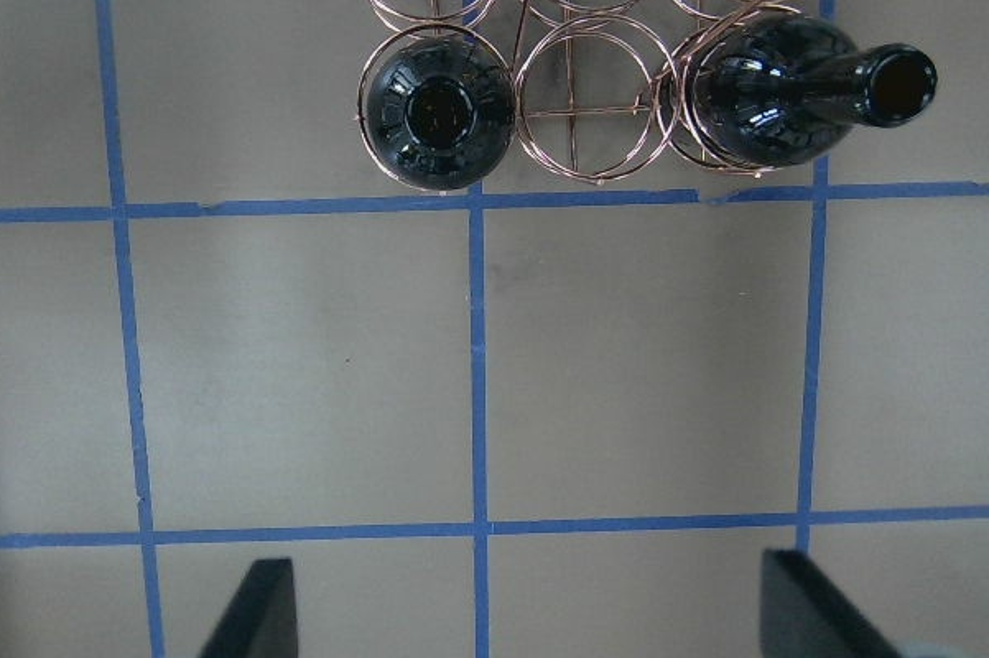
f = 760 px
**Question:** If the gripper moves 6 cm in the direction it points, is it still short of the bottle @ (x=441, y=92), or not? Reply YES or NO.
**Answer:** YES.

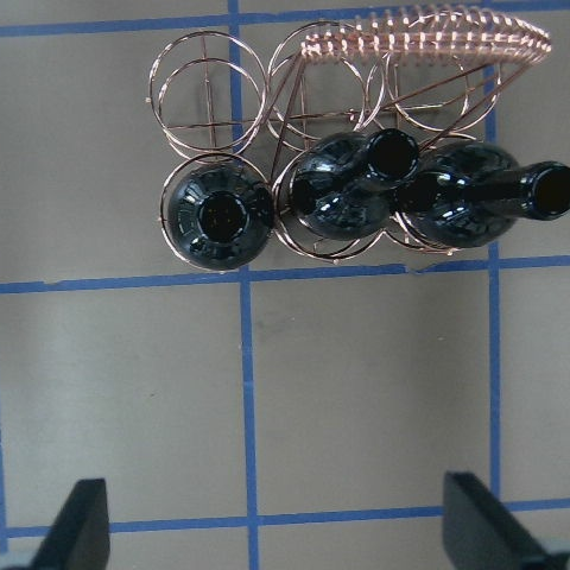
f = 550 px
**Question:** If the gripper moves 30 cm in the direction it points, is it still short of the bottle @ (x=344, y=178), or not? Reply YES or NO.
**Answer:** NO.

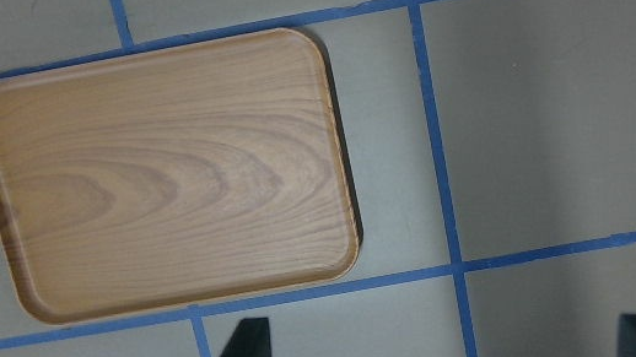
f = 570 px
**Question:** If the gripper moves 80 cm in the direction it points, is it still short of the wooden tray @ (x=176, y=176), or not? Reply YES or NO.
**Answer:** NO.

